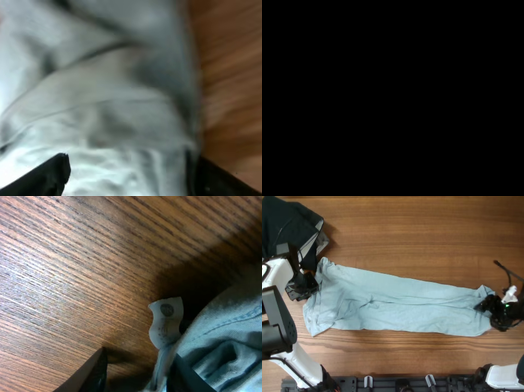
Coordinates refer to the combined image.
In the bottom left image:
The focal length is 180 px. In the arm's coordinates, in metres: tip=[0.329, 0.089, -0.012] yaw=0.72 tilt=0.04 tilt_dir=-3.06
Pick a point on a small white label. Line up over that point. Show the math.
Small white label: at (164, 318)
Going straight down, the gripper lands at: (136, 354)
Offset right in the image ≈ 0.014 m
Offset up in the image ≈ 0.025 m
Image right, in the arm's axes = (cos(yaw), sin(yaw)) = (cos(0.72), sin(0.72)) = (0.752, 0.659)
Image up, in the arm's axes = (-sin(yaw), cos(yaw)) = (-0.659, 0.752)
Move = offset right × image right + offset up × image up = 0.014 × (0.752, 0.659) + 0.025 × (-0.659, 0.752) = (-0.006, 0.028) m
Goal = tip + move = (0.329, 0.089) + (-0.006, 0.028) = (0.323, 0.117) m
Length of the move = √((-0.006)² + 0.028²) = 0.029 m
Already lined up (within 0.02 m)? 0.029 ≥ 0.02, so no
